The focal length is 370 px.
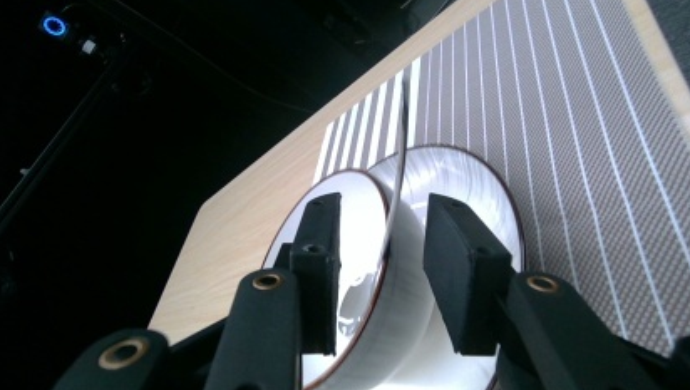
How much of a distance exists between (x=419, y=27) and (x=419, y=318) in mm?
2061

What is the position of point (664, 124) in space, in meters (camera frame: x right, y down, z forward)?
(0.139, -0.031, 0.157)

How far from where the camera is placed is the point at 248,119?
1643mm

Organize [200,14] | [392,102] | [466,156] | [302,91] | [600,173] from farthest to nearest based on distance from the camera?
[302,91], [200,14], [392,102], [466,156], [600,173]

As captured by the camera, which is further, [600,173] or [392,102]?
[392,102]

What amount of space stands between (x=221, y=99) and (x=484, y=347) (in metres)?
1.660

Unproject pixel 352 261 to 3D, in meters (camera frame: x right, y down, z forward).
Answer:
(0.004, 0.039, 0.215)

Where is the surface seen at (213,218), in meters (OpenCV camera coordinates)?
(-0.250, 0.045, 0.695)

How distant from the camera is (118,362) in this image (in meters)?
0.051

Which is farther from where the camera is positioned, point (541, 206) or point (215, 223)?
point (215, 223)

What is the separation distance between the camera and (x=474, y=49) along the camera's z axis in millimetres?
294

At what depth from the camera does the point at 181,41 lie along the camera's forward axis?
142.8 centimetres

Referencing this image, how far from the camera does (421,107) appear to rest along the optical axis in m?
0.315

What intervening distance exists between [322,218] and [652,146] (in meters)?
0.157

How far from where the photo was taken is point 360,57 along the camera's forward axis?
166.8 cm

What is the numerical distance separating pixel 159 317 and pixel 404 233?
649 millimetres

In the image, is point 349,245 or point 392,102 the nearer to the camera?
point 349,245

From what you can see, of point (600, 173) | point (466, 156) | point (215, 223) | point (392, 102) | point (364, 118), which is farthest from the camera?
point (215, 223)

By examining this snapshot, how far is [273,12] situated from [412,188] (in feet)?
4.733

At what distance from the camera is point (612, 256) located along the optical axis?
150 millimetres

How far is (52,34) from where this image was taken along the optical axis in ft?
4.063

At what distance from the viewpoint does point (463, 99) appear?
276 millimetres

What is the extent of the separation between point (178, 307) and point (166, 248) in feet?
2.659
